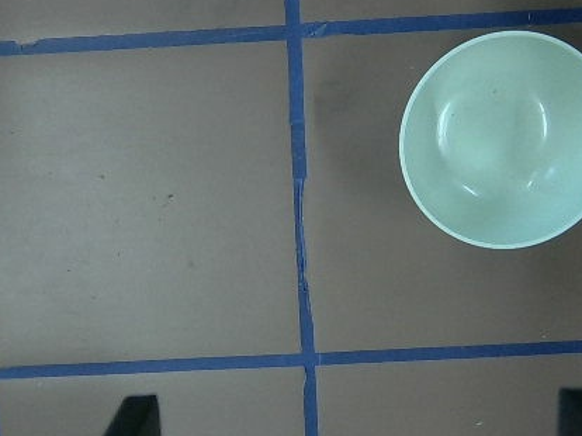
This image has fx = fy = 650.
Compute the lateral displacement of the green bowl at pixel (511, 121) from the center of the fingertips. right by 128 millimeters
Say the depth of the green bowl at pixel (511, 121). 452 millimeters
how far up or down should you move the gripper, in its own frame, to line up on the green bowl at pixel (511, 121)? up by 59 millimeters
